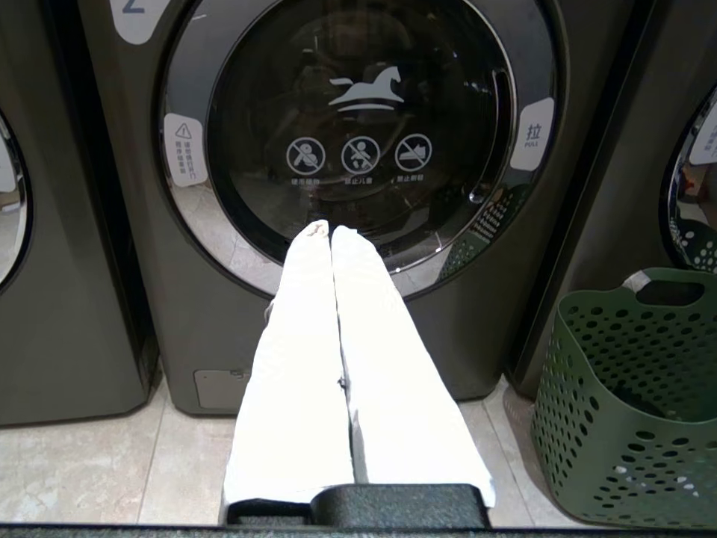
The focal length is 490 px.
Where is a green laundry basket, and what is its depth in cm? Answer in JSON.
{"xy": [647, 432], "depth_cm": 62.8}
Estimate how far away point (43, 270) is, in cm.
76.2
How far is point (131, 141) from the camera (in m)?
0.647
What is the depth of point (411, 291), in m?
0.792
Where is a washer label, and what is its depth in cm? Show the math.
Position in the image: (535, 128)
Edges: (526, 170), (540, 100)
Size in the image = √((540 - 526)² + (170 - 100)²) = 71 px
True size ≈ 9.4 cm
Depth = focal length · true size / size in the image = 490 · 9.4 / 71 = 64.9 cm
